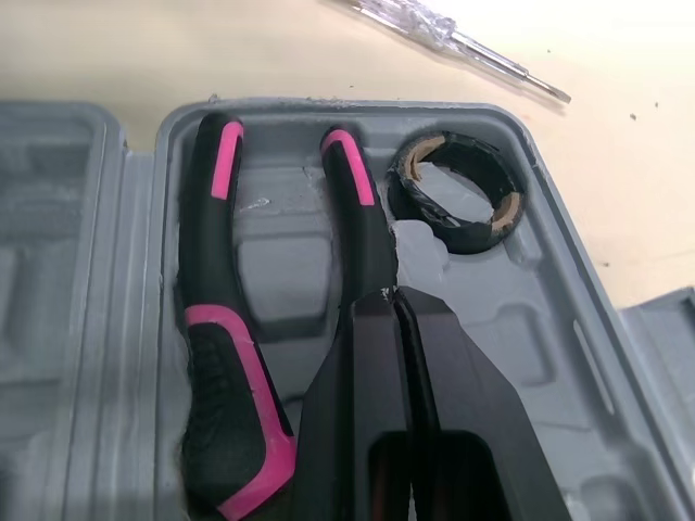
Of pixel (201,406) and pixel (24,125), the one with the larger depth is pixel (24,125).
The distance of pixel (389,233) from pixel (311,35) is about 0.130m.
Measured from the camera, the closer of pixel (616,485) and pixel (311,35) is pixel (616,485).
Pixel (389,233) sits 0.115m from the camera.
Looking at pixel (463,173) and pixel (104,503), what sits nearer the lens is pixel (104,503).
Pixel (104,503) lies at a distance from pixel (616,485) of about 0.123m.
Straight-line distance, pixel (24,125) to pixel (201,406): 0.100m.
